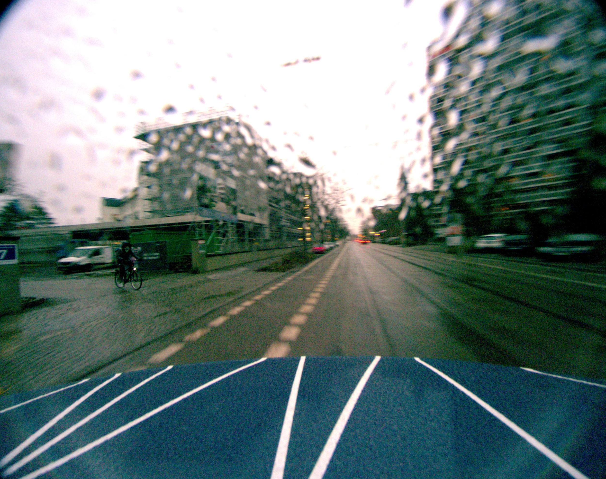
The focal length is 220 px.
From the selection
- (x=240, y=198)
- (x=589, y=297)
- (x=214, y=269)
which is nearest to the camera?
(x=589, y=297)

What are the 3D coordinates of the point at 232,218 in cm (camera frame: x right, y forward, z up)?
(-556, 1763, 165)

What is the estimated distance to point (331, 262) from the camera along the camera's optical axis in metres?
17.0

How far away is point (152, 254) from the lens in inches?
526

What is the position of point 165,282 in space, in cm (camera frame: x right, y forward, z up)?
(-665, 1064, -208)

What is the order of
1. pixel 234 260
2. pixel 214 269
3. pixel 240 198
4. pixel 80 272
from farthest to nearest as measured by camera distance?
pixel 240 198, pixel 80 272, pixel 234 260, pixel 214 269

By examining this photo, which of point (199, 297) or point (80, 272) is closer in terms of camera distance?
point (199, 297)

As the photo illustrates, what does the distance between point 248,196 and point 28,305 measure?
31.0 metres

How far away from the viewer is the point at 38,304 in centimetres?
644

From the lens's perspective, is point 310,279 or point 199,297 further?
point 310,279

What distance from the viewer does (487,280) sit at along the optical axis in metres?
7.50

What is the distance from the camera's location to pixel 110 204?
7585 centimetres

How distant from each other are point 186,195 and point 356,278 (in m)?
33.8

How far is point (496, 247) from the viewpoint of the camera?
1677cm

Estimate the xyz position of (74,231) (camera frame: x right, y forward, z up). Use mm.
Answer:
(-35846, 34871, 1229)

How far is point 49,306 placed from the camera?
6.68 m

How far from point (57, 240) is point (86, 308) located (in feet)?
141

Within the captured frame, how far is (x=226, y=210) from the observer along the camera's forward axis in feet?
55.1

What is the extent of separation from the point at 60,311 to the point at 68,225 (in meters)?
41.4

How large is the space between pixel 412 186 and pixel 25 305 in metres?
45.6

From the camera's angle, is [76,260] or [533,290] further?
[76,260]

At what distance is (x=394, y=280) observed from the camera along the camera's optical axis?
837cm

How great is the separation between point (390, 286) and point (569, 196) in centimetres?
1682
